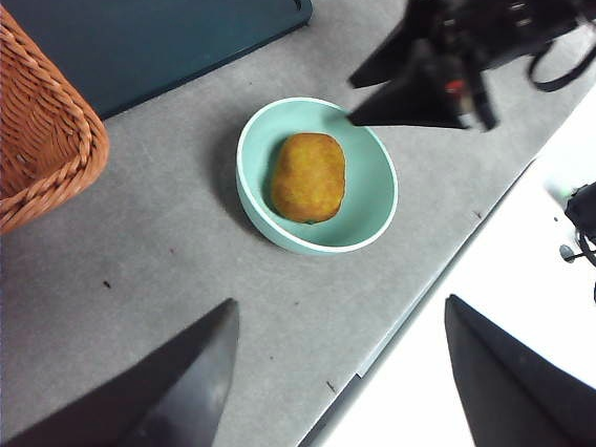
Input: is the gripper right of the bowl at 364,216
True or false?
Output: False.
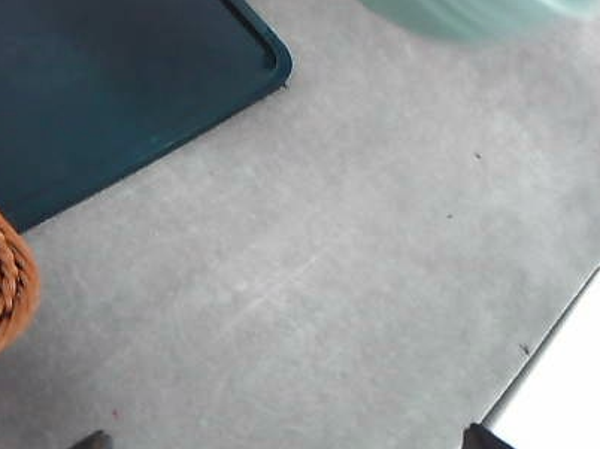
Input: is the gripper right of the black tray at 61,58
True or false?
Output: True.
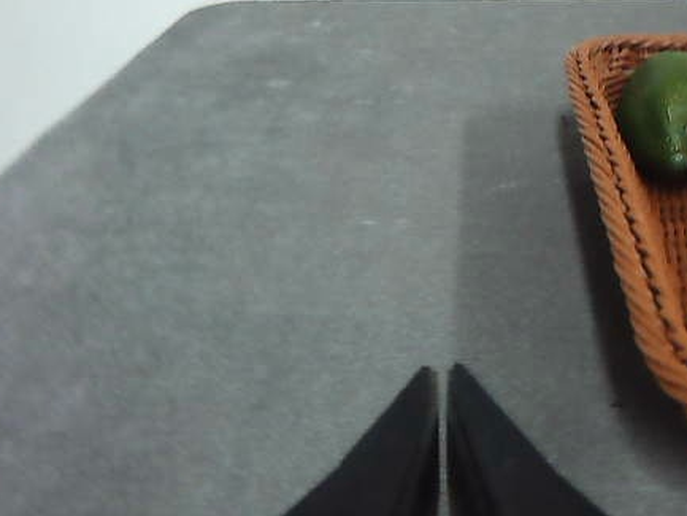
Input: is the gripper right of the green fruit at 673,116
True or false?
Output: False.
